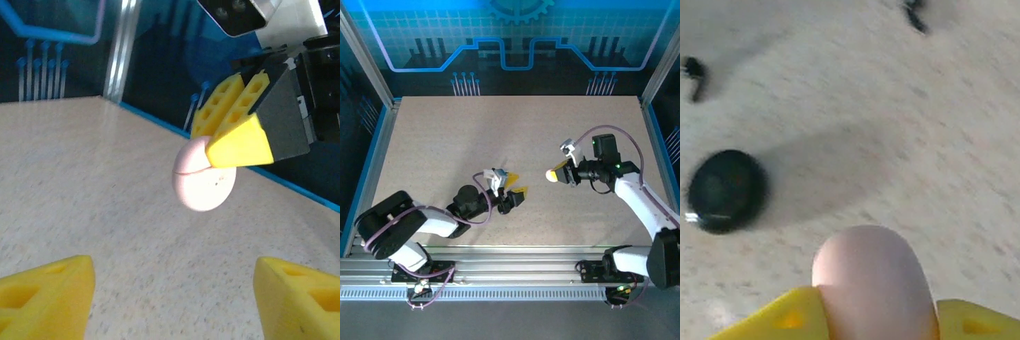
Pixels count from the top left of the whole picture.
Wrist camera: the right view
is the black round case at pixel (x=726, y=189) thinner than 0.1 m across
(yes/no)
yes
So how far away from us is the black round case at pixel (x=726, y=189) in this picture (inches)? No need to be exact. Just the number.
12
